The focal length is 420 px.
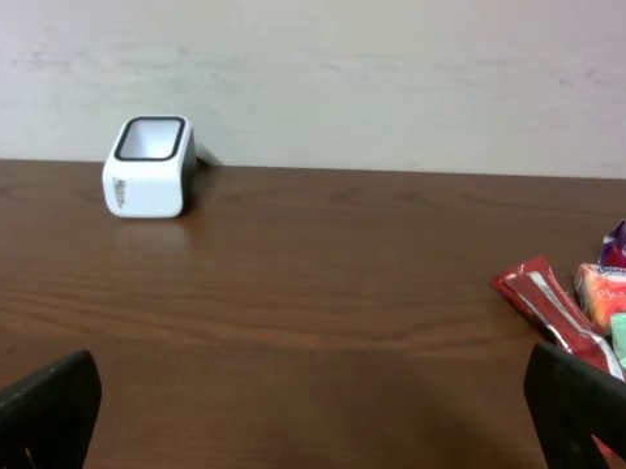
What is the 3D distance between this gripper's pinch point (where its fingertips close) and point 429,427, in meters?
0.207

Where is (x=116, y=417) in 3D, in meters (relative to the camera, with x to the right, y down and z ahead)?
(-0.128, 0.119, 0.272)

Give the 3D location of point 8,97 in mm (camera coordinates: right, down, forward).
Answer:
(-431, -195, 584)

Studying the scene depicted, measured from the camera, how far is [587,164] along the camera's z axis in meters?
0.583

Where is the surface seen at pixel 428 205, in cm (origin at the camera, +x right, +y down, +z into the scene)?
(14.1, -3.6, 52.0)

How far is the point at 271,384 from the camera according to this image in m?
0.295

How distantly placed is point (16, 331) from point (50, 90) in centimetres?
38.7

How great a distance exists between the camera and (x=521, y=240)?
1.477 feet

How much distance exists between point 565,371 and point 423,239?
14.88 inches

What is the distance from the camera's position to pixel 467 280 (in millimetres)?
393

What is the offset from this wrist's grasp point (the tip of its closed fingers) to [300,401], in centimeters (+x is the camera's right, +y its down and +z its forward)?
(-0.6, 7.7, 18.8)

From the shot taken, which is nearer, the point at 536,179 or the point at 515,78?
the point at 515,78

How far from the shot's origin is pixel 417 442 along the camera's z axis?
258mm

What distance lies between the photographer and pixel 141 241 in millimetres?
452

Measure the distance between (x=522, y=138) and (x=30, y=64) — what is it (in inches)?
26.39

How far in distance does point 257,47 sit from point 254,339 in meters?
0.377

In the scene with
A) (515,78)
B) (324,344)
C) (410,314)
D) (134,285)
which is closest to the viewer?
(324,344)

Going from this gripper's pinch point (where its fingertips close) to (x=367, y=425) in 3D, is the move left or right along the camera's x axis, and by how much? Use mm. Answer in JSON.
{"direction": "right", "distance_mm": 36}

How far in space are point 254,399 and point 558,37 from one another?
1.741ft

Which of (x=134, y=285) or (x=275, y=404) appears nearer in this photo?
(x=275, y=404)

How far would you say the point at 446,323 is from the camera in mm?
345

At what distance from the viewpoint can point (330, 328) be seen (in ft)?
1.118

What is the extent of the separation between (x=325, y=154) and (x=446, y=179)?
171mm

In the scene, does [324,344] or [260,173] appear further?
[260,173]

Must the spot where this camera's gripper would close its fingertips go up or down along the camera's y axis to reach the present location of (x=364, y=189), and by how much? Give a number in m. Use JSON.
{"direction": "up", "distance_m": 0.093}

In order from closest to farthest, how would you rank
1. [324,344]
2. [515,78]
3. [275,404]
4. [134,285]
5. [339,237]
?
[275,404]
[324,344]
[134,285]
[339,237]
[515,78]

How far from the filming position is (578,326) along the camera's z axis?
0.299m
